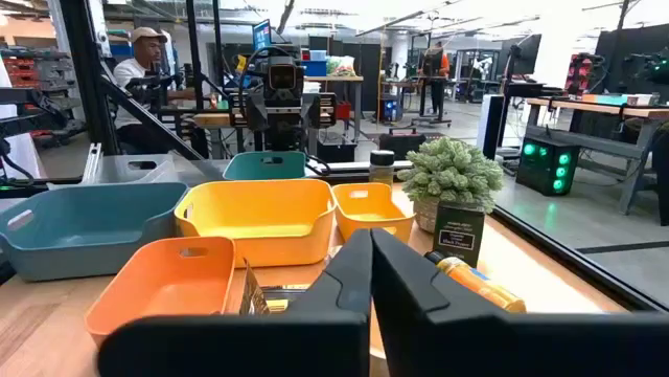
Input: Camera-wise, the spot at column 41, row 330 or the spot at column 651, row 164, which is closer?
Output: the spot at column 41, row 330
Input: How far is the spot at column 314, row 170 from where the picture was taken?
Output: 79.4 cm
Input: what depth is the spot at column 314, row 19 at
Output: 453.8 cm
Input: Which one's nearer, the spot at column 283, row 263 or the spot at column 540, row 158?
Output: the spot at column 283, row 263
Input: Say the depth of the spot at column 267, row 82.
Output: 58.7 cm
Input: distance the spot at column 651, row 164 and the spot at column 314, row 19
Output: 393.8 cm
